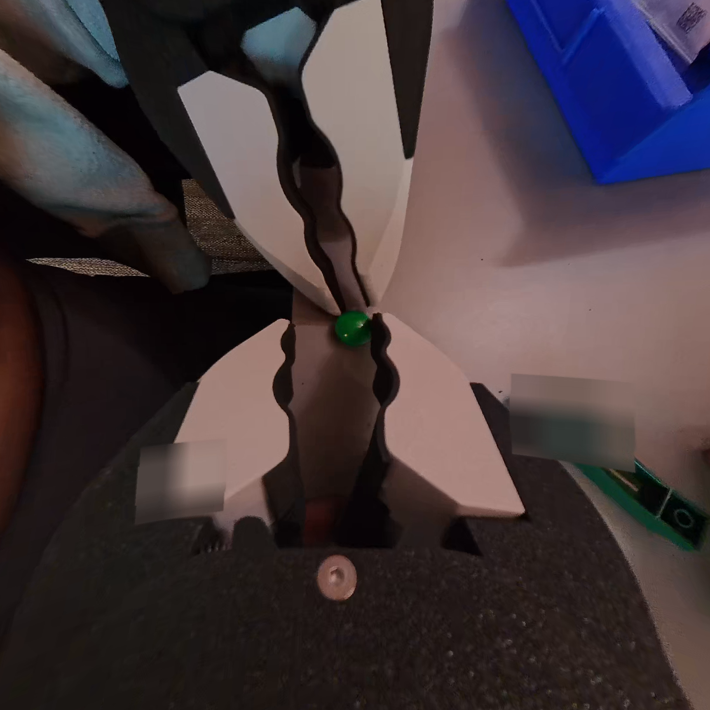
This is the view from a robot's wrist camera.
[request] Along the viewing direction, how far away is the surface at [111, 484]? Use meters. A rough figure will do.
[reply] About 0.06 m
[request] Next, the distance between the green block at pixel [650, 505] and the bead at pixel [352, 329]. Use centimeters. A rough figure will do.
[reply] About 14 cm
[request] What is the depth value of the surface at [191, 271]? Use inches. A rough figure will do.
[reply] About 10 in
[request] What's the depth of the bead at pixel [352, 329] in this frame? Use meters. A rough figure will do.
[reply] About 0.14 m
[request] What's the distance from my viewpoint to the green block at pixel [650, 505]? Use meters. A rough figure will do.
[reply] About 0.14 m
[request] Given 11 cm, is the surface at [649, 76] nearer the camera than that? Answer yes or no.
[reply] No
